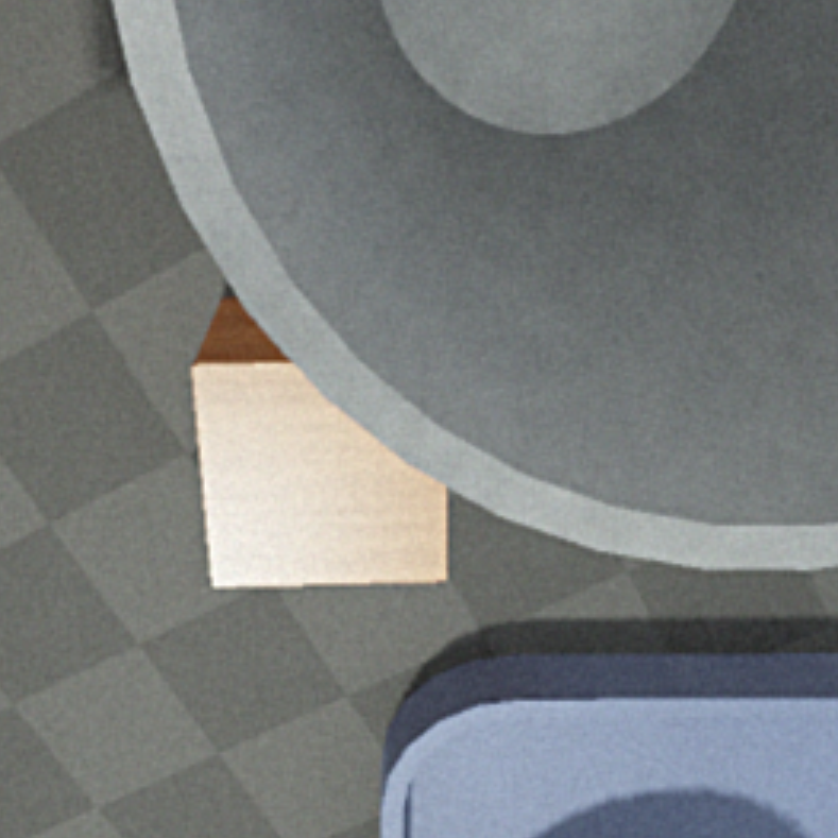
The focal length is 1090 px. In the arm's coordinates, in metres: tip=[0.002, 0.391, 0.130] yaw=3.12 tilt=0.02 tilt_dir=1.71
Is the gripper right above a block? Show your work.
Block: at (301, 476)
Spot straight below the gripper: (432, 513)
Error right in the image ~ -0.016 m
Error up in the image ~ 0.005 m
Image right, in the arm's axes = (cos(yaw), sin(yaw)) = (cos(3.12), sin(3.12)) = (-1.000, 0.022)
Image up, in the arm's axes = (-sin(yaw), cos(yaw)) = (-0.022, -1.000)
Move = error right * image right + error up * image up = -0.016 * (-1.000, 0.022) + 0.005 * (-0.022, -1.000) = (0.016, -0.005) m
Target = tip + move = (0.002, 0.391) + (0.016, -0.005) = (0.018, 0.386) m
Length of the move = sqrt(0.016**2 + (-0.005)**2) = 0.017 m
Lined up (within 0.02 m)? 0.017 < 0.02, so yes
